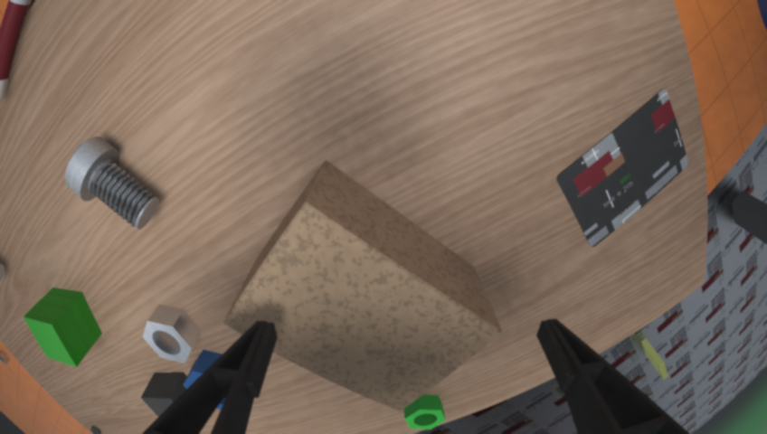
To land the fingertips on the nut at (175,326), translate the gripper 130 mm to the left, 51 mm down and 46 mm forward.
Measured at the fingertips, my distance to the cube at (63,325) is 231 mm.
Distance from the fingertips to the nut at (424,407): 136 mm.
